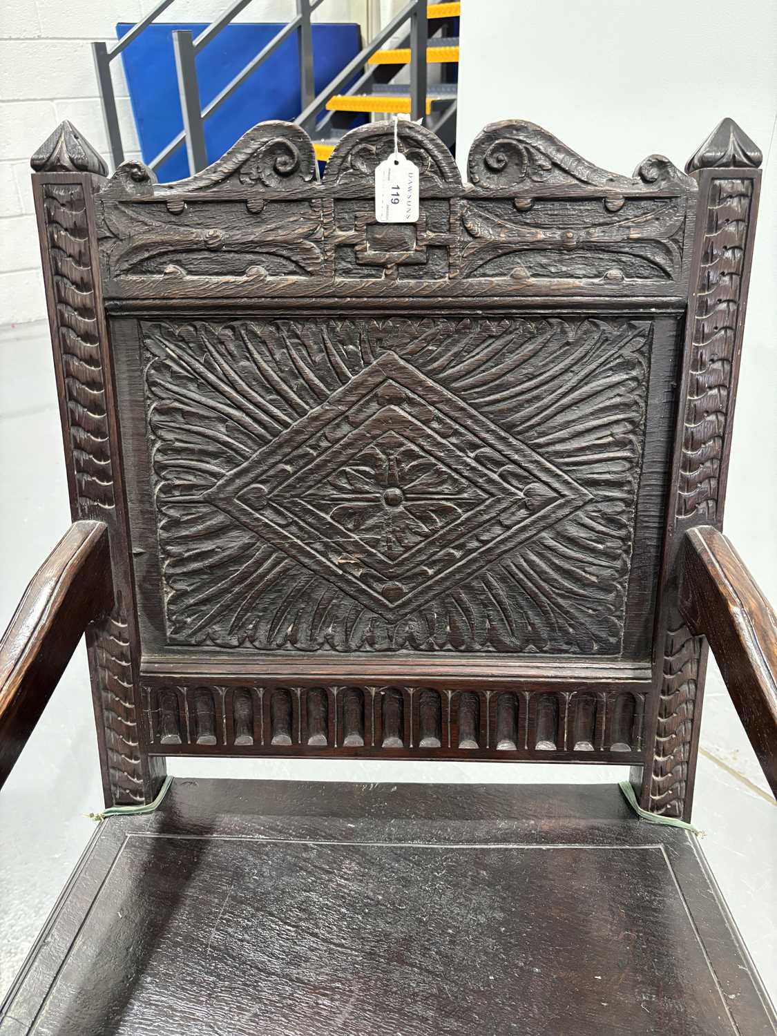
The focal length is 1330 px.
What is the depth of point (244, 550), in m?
1.291
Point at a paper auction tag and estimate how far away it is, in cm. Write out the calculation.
Pixel: (397, 190)
Endpoints: (396, 150), (397, 222)
Size in pixels = sqrt((397 - 396)**2 + (222 - 150)**2) = 72 px
Physical size ~ 6.3 cm
Depth = focal length * physical size / size in pixels = 1330 * 6.3 / 72 = 116.4 cm
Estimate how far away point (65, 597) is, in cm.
118.6
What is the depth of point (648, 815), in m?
1.323
